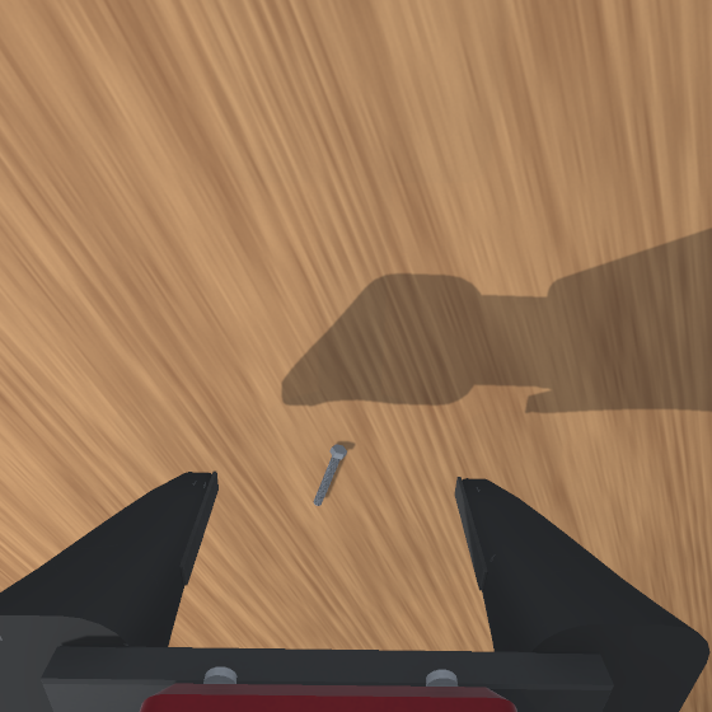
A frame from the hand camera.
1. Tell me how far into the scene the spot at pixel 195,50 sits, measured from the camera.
The spot at pixel 195,50 sits about 0.111 m away.
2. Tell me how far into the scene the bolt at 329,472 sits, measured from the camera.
The bolt at 329,472 sits about 0.167 m away.
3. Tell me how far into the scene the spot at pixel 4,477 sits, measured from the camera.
The spot at pixel 4,477 sits about 0.172 m away.
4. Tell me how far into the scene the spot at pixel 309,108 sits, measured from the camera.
The spot at pixel 309,108 sits about 0.117 m away.
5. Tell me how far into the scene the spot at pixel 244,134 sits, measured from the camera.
The spot at pixel 244,134 sits about 0.119 m away.
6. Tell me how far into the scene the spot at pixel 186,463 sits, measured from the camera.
The spot at pixel 186,463 sits about 0.170 m away.
